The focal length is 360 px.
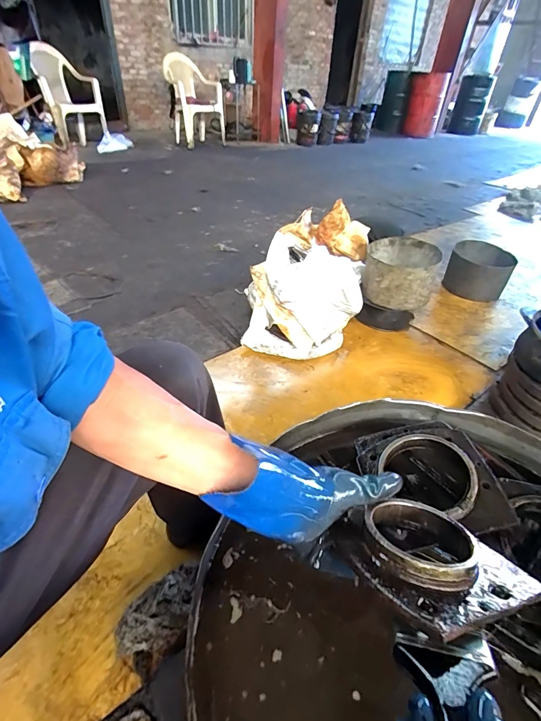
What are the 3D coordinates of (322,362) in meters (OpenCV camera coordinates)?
(0.195, 0.005, 1.356)

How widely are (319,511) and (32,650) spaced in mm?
694

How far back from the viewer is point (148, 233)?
2092 millimetres

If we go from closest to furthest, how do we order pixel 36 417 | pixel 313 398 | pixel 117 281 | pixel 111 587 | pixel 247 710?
1. pixel 36 417
2. pixel 247 710
3. pixel 111 587
4. pixel 313 398
5. pixel 117 281

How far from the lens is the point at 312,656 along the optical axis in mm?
383

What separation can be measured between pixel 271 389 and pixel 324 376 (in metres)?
0.211

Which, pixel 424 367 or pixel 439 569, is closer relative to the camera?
pixel 439 569

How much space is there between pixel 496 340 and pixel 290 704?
4.658 feet

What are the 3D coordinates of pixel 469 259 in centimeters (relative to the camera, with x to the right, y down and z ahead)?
(92.0, -47.1, 165.9)

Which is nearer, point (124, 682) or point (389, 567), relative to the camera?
point (389, 567)

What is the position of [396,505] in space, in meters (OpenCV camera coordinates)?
(0.138, 0.160, 0.400)

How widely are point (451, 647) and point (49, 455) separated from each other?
34.5 cm

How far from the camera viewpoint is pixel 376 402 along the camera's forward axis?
23.35 inches

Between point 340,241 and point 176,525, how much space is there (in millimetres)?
1266

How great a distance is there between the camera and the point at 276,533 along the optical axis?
1.245ft

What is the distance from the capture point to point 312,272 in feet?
4.751

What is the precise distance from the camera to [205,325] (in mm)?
1486

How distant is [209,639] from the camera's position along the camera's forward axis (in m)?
0.386

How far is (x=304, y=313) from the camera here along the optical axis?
136.2 cm

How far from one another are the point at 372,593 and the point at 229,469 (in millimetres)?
231

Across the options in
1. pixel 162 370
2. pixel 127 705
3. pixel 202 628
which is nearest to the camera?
pixel 202 628

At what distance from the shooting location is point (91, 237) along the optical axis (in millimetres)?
2078

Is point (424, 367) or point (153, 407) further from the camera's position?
point (424, 367)
